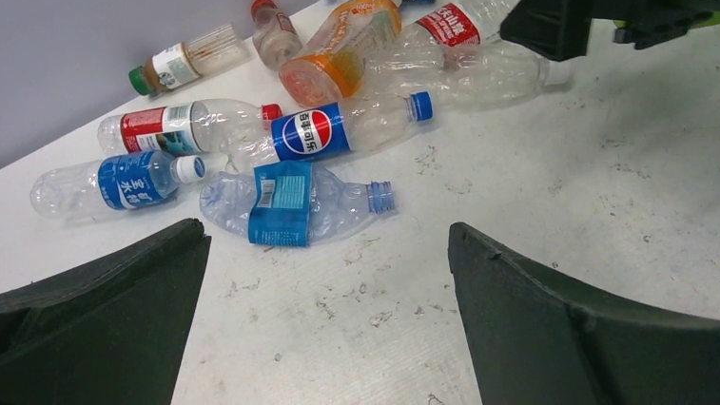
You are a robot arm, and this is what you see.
Q: Which side of the bottle seen at (x=126, y=182) do I nudge, left or right, so it ends up farther from the middle of the image?
A: right B: left
A: A: right
Q: For someone looking through this camera's viewfinder, is the bottle seen at (x=126, y=182) on their left or right?
A: right B: left
A: B: left
Q: Were the photo reflected across its vertical midline, where would the white cap seen at (x=188, y=167) end up, right or left?
A: right B: left
A: A: right
Q: Which side border of the image, right or left, has more space between it and the white cap seen at (x=188, y=167)?
A: right B: left
A: A: right
